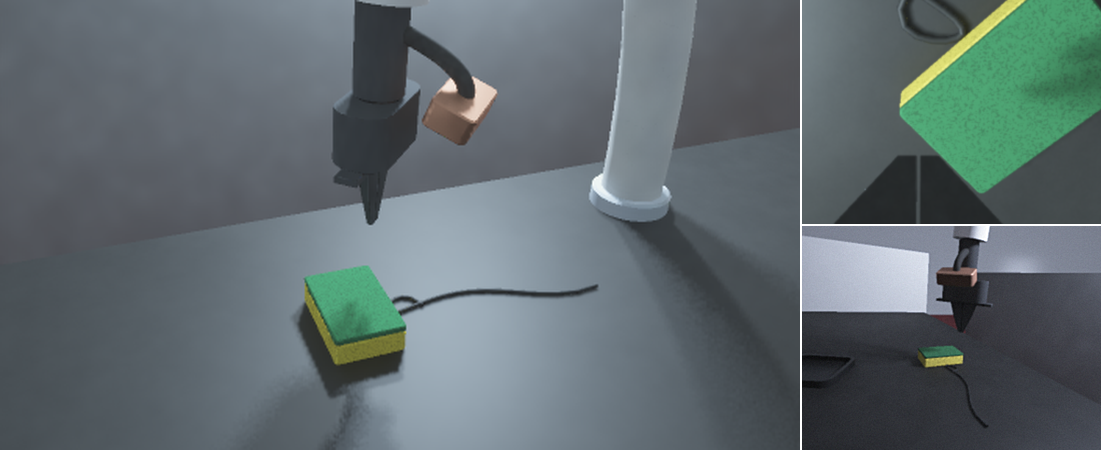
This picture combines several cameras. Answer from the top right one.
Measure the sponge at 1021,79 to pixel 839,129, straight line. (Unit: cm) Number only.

10.1

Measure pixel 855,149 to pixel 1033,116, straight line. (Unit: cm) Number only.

9.8

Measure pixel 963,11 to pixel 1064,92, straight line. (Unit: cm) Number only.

6.0

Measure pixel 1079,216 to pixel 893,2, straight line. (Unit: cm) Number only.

16.7

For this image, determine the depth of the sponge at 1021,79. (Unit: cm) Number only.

17.2

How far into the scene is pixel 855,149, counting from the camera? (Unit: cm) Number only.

20.9

